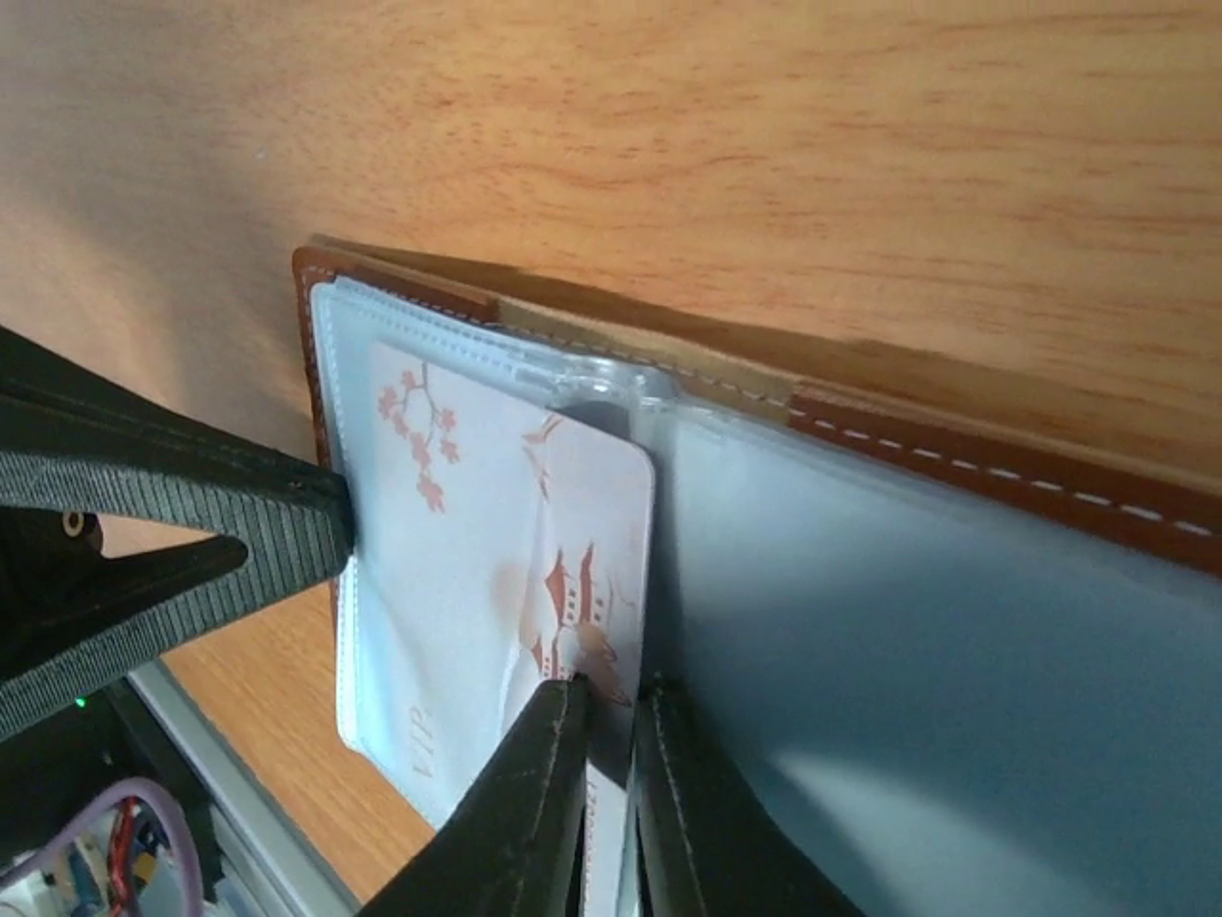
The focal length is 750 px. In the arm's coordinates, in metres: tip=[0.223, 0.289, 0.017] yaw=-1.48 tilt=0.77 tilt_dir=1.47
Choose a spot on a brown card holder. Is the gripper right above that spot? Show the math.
Brown card holder: pixel (1156, 511)
Spot straight below the gripper: (610, 719)
Gap right in the picture ≈ 0.050 m
Gap up in the picture ≈ 0.042 m
Picture right, in the arm's axes = (cos(yaw), sin(yaw)) = (cos(-1.48), sin(-1.48)) = (0.091, -0.996)
Picture up, in the arm's axes = (-sin(yaw), cos(yaw)) = (0.996, 0.091)
Move = gap right * picture right + gap up * picture up = 0.050 * (0.091, -0.996) + 0.042 * (0.996, 0.091) = (0.046, -0.046) m
Goal = tip + move = (0.223, 0.289) + (0.046, -0.046) = (0.269, 0.243) m
Length of the move = sqrt(0.046^2 + (-0.046)^2) = 0.065 m
Lined up (within 0.02 m)? 0.065 >= 0.02, so no
